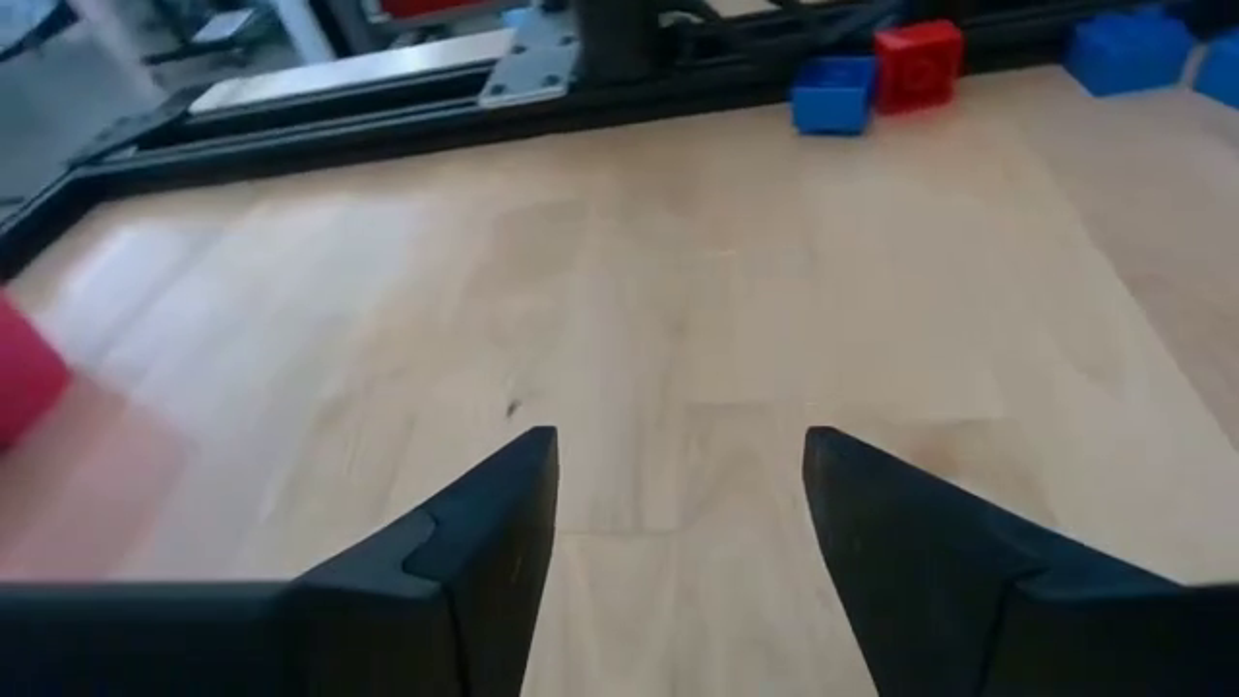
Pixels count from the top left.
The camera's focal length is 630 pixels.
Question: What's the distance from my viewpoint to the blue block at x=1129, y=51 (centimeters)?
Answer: 25.6 cm.

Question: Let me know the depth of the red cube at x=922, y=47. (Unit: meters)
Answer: 0.269 m.

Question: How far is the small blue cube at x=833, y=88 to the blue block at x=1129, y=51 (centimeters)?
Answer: 11.8 cm.

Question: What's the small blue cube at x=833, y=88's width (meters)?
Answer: 0.034 m.

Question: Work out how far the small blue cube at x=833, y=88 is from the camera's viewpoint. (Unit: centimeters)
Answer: 27.5 cm.

